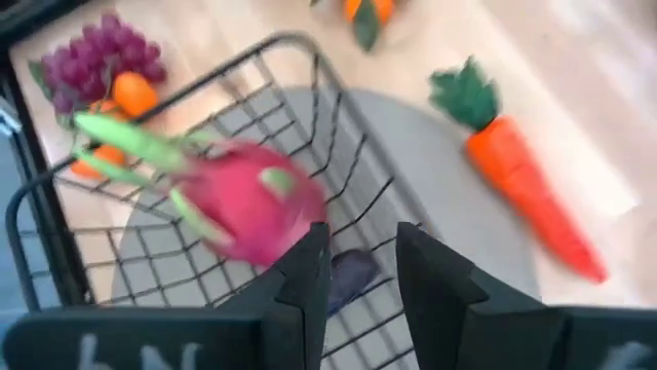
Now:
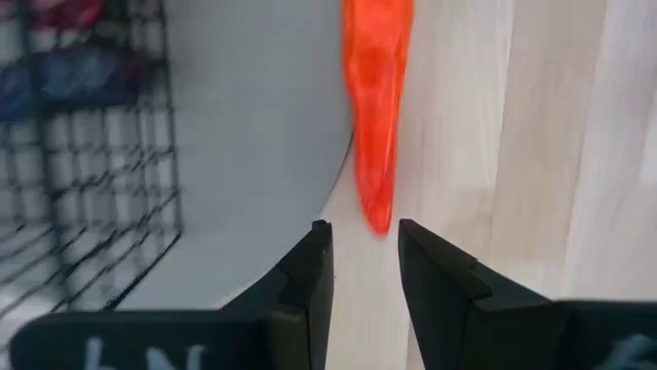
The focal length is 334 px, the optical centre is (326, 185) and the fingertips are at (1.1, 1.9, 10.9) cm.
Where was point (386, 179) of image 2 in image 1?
[566, 230]
